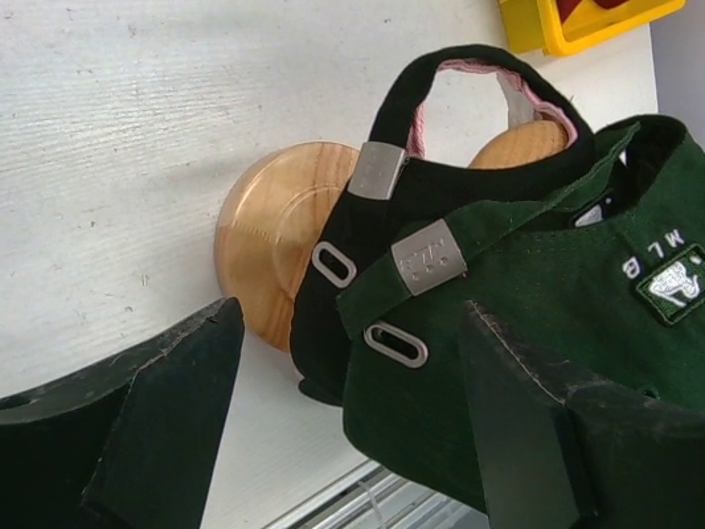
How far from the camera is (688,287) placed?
0.17 meters

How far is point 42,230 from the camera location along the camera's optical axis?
0.965 feet

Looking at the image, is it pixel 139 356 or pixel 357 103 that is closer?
pixel 139 356

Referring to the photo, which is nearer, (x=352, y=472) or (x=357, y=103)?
(x=357, y=103)

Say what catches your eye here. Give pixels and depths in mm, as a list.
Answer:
- round wooden stand (261,242): 343 mm

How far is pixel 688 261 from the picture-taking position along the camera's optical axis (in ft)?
0.55

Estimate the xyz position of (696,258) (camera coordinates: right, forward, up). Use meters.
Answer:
(0.116, 0.170, 0.002)

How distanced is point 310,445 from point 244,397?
7.1 centimetres

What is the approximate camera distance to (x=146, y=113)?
1.042 feet

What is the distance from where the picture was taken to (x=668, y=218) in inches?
6.81

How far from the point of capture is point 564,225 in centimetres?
17.2

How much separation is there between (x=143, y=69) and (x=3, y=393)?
7.96 inches

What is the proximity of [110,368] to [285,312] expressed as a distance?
0.26 meters

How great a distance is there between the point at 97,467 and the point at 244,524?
1.131 feet

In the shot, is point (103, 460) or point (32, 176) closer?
point (103, 460)

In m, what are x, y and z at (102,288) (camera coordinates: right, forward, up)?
(-0.149, 0.313, -0.015)

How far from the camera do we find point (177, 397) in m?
0.10

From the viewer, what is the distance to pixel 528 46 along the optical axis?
46.5 cm
